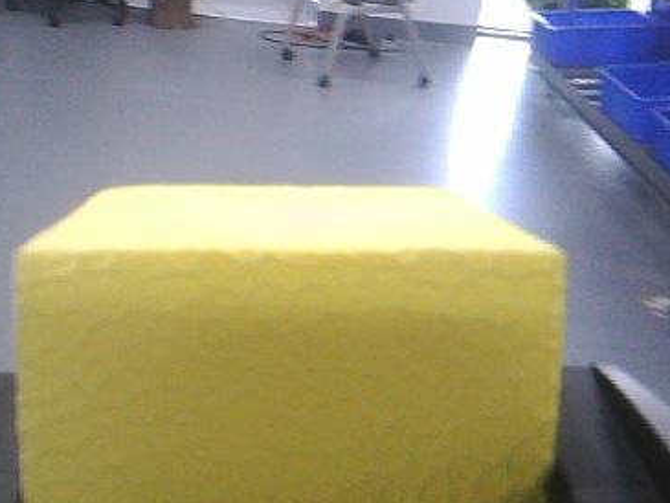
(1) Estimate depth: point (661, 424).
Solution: roughly 0.097 m
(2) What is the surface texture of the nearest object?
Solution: Its front has a fine, wrinkled, scale-like texture.
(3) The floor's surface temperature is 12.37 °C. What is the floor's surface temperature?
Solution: 12.37 °C
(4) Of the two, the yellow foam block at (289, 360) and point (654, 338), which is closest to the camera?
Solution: the yellow foam block at (289, 360)
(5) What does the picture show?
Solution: A yellow block is close to the camera, with a shiny grey floor, blue bins and some wheeled legs behind it.
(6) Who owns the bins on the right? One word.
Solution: Unknown
